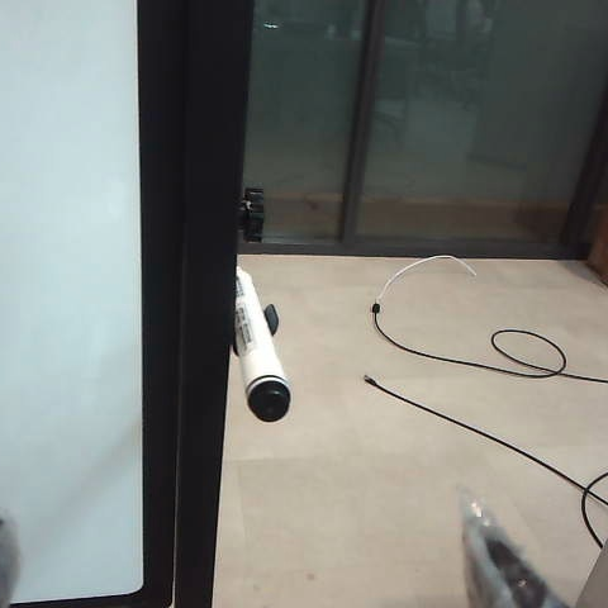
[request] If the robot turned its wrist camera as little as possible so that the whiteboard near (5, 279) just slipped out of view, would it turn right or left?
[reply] right
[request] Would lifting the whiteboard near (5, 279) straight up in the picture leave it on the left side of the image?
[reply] yes
